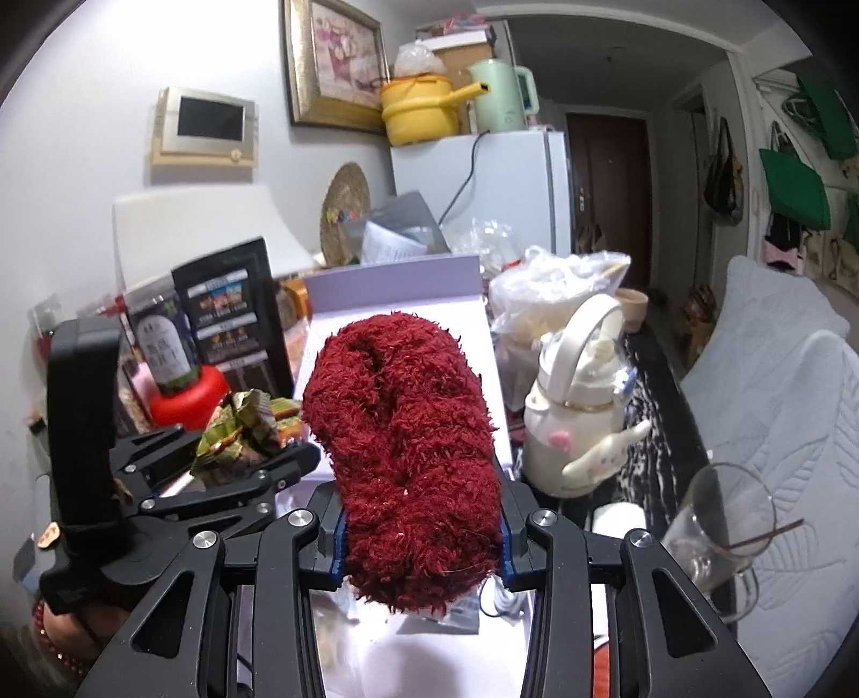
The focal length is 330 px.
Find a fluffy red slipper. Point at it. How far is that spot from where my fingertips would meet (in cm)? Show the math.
Where the fingertips would meet: at (425, 457), depth ~ 12.9 cm
Fluffy red slipper: at (395, 406), depth ~ 10.1 cm
Forward = object depth - fingertip depth = 10.1 - 12.9 = -2.8 cm
Right of the fingertips ~ -0.9 cm
Down from the fingertips ~ -2.4 cm
Straight-line distance = sqrt(forward**2 + right**2 + down**2) = sqrt((-2.8)**2 + (-0.9)**2 + (-2.4)**2) = 3.8 cm
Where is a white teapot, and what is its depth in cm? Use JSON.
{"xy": [577, 442], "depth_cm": 24.5}
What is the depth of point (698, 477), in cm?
16.5
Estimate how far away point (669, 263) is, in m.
2.481
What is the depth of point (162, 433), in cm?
16.0
